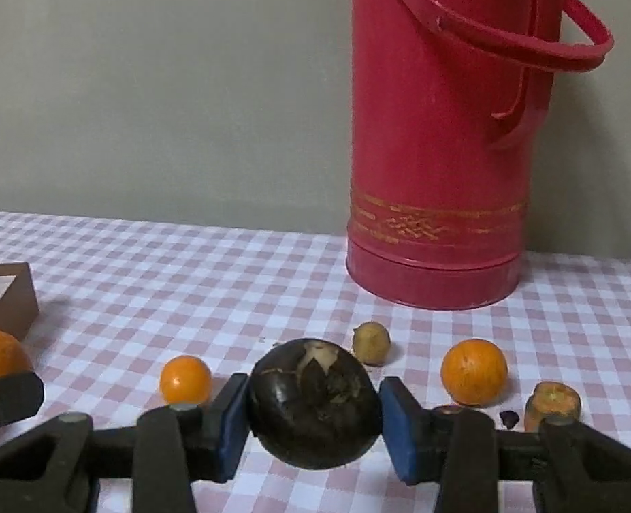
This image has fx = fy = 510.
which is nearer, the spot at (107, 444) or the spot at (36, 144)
The spot at (107, 444)
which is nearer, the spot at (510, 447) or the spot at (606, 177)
The spot at (510, 447)
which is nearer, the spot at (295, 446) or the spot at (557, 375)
The spot at (295, 446)
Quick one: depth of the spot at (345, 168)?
~51.6 centimetres
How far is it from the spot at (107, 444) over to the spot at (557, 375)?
~29.7 centimetres
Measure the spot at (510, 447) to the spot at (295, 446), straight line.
~5.8 centimetres
